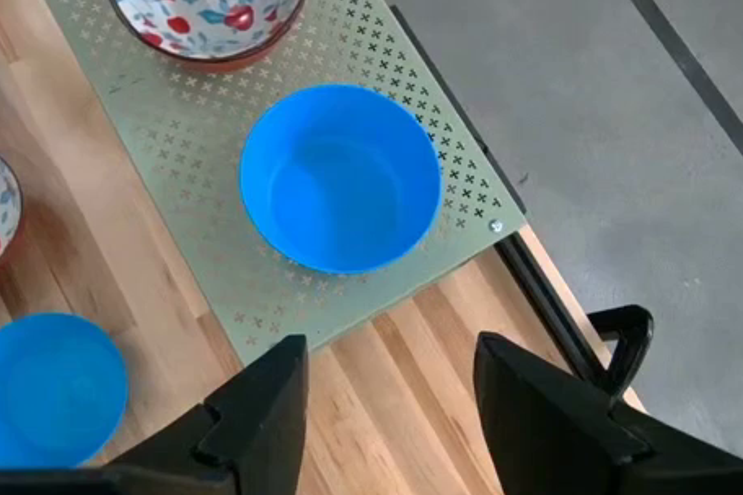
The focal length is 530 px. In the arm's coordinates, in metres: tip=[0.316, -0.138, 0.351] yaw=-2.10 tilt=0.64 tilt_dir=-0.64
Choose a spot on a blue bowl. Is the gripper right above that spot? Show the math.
Blue bowl: at (341, 173)
Spot straight below the gripper: (324, 397)
Gap right in the picture ~ 0.004 m
Gap up in the picture ~ 0.145 m
Picture right, in the arm's axes = (cos(yaw), sin(yaw)) = (cos(-2.10), sin(-2.10)) = (-0.505, -0.863)
Picture up, in the arm's axes = (-sin(yaw), cos(yaw)) = (0.863, -0.505)
Move = gap right * picture right + gap up * picture up = 0.004 * (-0.505, -0.863) + 0.145 * (0.863, -0.505) = (0.123, -0.077) m
Target = tip + move = (0.316, -0.138) + (0.123, -0.077) = (0.439, -0.215) m
Distance to move = sqrt(0.123**2 + (-0.077)**2) = 0.145 m
Lined up (within 0.02 m)? 0.145 >= 0.02, so no
